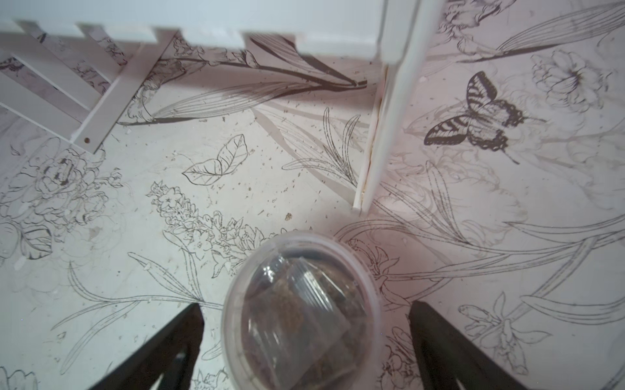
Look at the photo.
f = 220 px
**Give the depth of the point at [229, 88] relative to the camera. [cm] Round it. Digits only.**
24

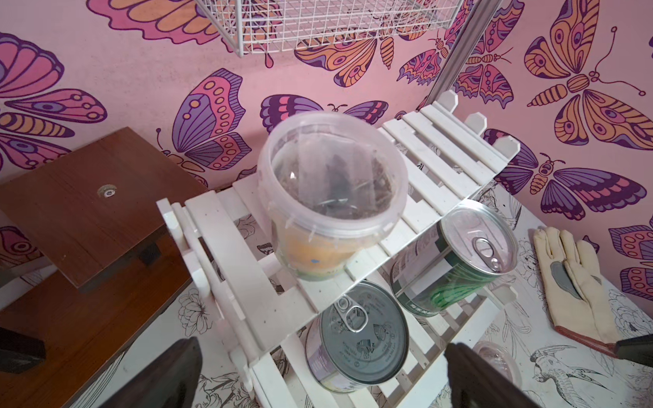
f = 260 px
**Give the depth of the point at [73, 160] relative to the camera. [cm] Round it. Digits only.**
29

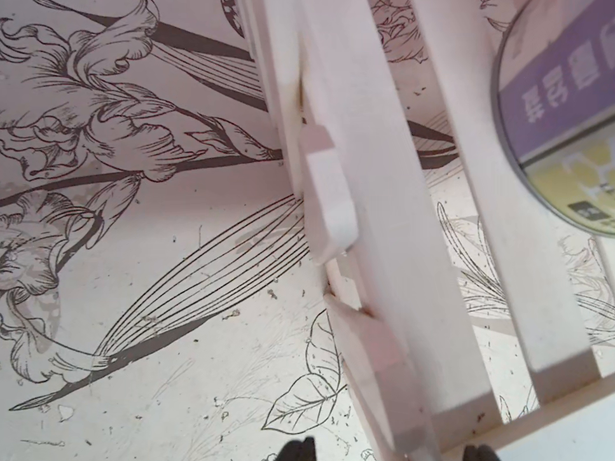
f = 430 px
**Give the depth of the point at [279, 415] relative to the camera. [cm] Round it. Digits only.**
23

